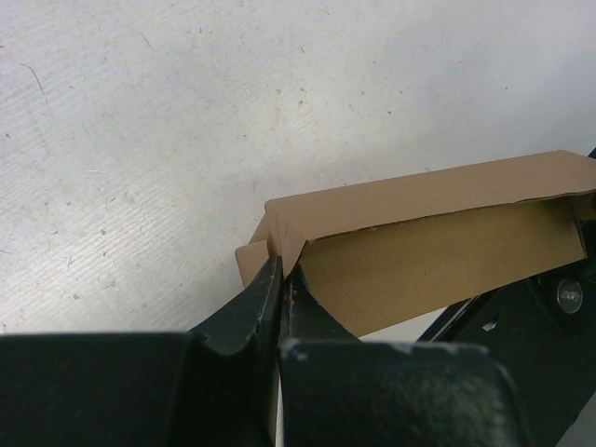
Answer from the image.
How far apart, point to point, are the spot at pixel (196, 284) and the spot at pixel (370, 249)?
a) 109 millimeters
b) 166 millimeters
a
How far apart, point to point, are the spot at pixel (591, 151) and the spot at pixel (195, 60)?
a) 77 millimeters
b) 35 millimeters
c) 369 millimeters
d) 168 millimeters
c
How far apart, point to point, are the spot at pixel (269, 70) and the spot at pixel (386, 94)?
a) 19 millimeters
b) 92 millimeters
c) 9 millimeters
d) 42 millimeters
b
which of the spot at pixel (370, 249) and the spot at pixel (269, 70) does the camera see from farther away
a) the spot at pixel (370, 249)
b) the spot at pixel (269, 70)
b
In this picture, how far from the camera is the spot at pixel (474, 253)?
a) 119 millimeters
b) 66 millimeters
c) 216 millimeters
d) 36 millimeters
c
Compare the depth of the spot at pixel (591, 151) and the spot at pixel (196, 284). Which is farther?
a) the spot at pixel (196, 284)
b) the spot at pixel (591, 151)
b
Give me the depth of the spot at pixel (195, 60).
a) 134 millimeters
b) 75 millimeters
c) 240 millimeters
c
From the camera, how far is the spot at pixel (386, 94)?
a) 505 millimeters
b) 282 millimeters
b
